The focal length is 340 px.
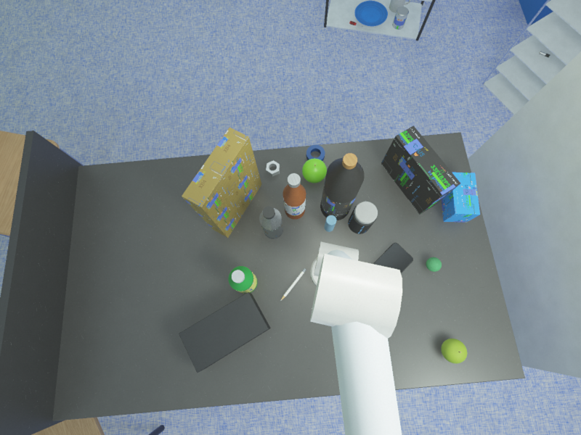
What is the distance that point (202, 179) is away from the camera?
740 mm

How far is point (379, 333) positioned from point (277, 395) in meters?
0.62

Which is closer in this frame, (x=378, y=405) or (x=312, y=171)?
(x=378, y=405)

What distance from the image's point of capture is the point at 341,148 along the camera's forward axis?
1069 mm

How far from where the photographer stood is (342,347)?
36.7cm

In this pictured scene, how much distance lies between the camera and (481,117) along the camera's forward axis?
1.99 meters

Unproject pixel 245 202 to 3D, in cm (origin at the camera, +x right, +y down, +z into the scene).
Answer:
(-13.0, -4.3, 97.7)

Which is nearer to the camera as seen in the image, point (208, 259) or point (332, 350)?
point (332, 350)

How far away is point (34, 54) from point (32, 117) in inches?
18.96

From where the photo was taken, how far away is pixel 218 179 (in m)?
0.74

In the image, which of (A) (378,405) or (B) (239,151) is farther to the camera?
(B) (239,151)

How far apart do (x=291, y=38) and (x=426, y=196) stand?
1715mm

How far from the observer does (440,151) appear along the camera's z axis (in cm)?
105.9

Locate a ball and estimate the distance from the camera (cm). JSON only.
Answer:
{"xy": [433, 264], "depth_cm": 92.1}

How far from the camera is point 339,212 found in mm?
928

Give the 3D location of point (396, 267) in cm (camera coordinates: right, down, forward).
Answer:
(29.7, 13.9, 95.1)

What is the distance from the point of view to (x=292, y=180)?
0.79 meters

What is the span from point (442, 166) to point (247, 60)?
1.68m

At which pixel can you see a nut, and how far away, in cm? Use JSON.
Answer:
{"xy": [272, 164], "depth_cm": 104.7}

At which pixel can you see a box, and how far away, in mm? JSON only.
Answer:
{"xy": [224, 331], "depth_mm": 855}
